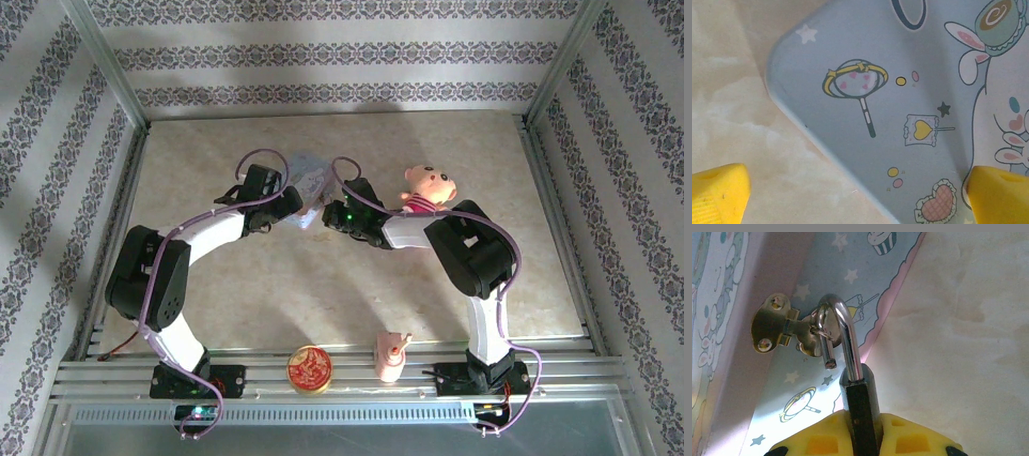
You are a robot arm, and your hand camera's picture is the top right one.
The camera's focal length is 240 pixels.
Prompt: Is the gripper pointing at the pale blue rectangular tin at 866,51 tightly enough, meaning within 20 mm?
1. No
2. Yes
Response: 1.

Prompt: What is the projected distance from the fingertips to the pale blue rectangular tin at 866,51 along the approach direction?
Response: 14 mm

